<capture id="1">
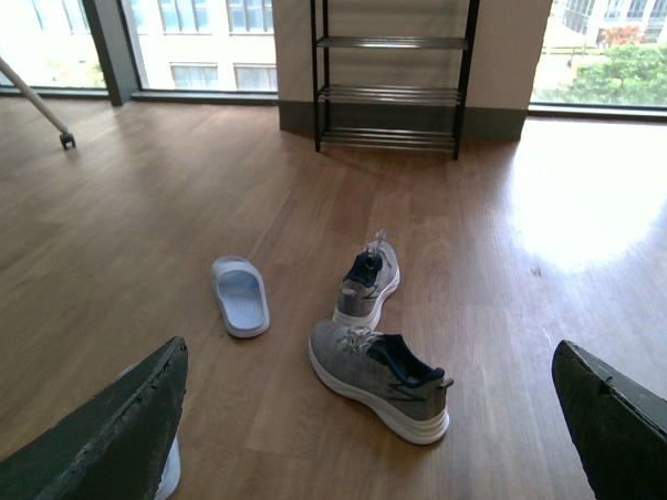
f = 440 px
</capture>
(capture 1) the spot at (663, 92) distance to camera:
72.9in
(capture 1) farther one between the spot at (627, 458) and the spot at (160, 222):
The spot at (160, 222)
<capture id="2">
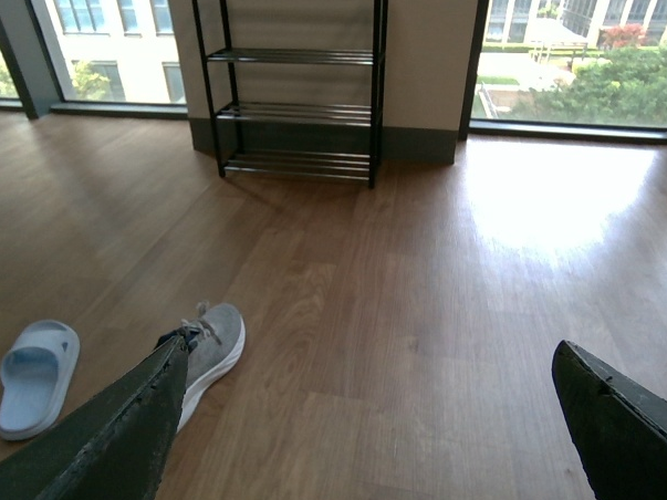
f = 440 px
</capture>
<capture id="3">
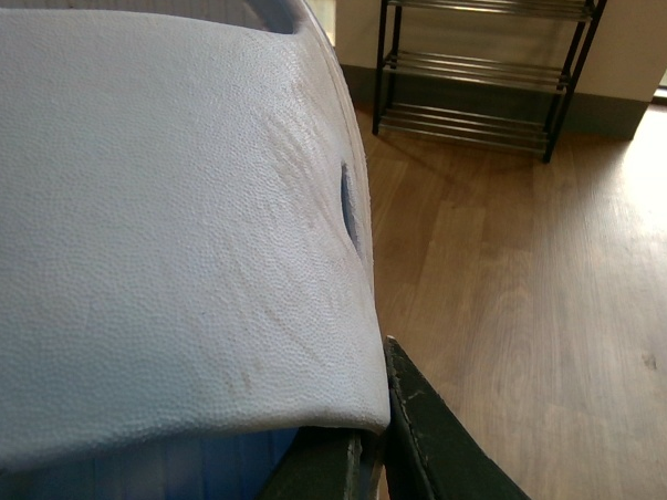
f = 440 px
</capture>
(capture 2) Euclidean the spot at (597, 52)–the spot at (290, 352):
61.4in
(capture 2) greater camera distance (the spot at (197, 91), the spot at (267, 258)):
The spot at (197, 91)
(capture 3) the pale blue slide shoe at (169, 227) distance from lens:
2.3in
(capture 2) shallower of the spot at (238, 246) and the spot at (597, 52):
The spot at (238, 246)
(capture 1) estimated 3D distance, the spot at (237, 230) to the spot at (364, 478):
27.4in
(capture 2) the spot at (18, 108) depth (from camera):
76.8in
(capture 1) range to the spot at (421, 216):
45.9in
